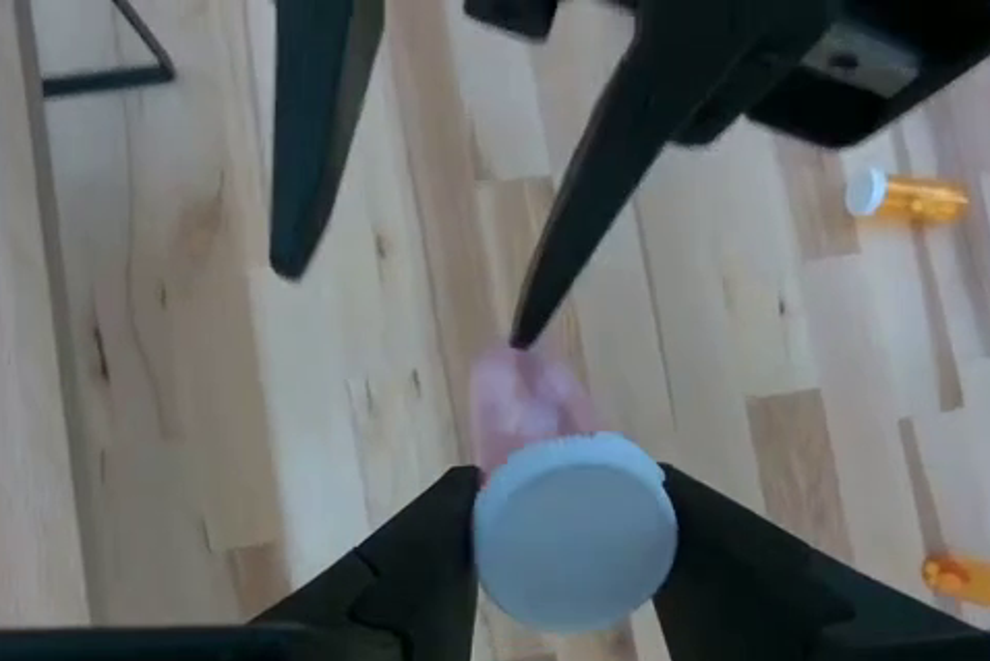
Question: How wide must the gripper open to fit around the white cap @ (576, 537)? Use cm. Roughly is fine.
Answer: 3 centimetres

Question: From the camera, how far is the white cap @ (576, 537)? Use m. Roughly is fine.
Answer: 0.09 metres

